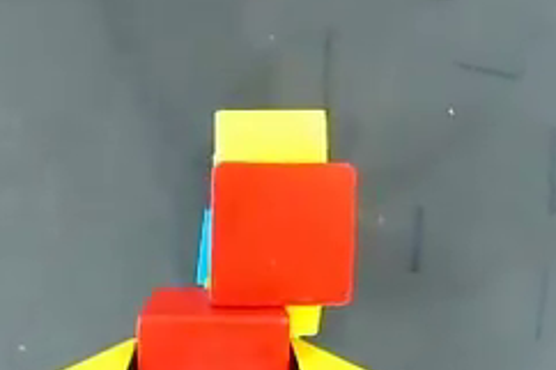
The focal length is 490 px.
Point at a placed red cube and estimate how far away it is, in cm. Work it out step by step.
Position in the image: (283, 228)
Edges: (212, 235), (357, 235)
Size in pixels = 357 − 212 = 145 px
Real size ≈ 3.0 cm
Depth = focal length × real size ÷ size in pixels = 490 × 3.0 ÷ 145 = 10.1 cm
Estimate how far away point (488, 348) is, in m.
0.213
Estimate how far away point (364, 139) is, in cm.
21.7
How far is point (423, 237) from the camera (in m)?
0.215
